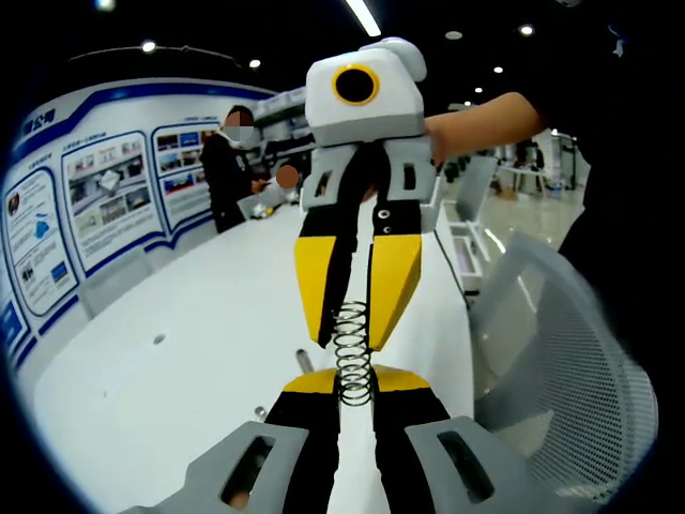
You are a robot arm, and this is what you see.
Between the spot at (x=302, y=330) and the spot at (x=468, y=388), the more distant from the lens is the spot at (x=302, y=330).
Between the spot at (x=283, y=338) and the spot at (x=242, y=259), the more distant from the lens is the spot at (x=242, y=259).
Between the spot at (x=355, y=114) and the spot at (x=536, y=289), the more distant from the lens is the spot at (x=536, y=289).
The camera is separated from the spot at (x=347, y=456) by 174 millimeters.
